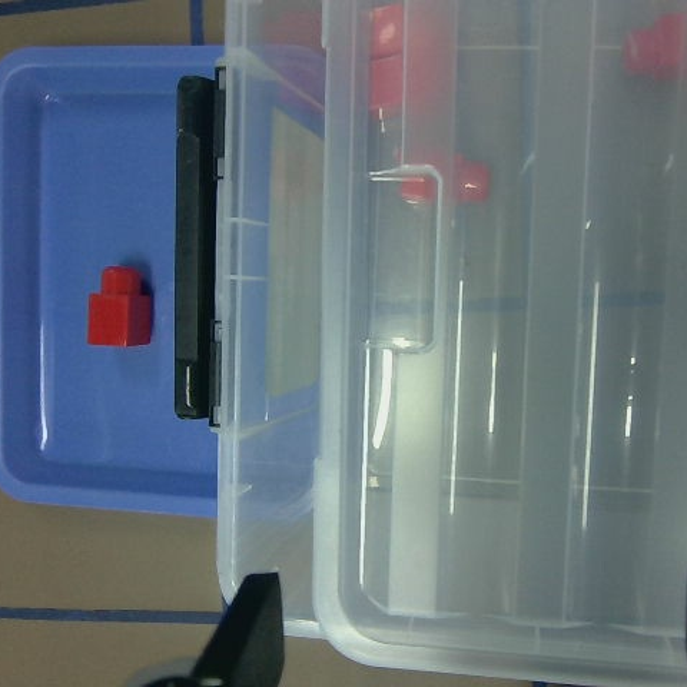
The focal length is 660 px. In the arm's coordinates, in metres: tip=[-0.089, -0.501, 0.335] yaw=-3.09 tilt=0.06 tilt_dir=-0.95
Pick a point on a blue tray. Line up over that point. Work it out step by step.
Blue tray: at (86, 430)
Where the gripper would land: (459, 396)
Error right in the picture ≈ -0.284 m
Error up in the picture ≈ -0.023 m
Picture right, in the arm's axes = (cos(yaw), sin(yaw)) = (cos(-3.09), sin(-3.09)) = (-0.999, -0.052)
Picture up, in the arm's axes = (-sin(yaw), cos(yaw)) = (0.052, -0.999)
Move = error right * picture right + error up * picture up = -0.284 * (-0.999, -0.052) + (-0.023) * (0.052, -0.999) = (0.283, 0.038) m
Goal = tip + move = (-0.089, -0.501) + (0.283, 0.038) = (0.194, -0.463) m
Distance to move = sqrt(0.283^2 + 0.038^2) = 0.286 m
Lined up to begin with (within 0.02 m)? 0.286 >= 0.02, so no
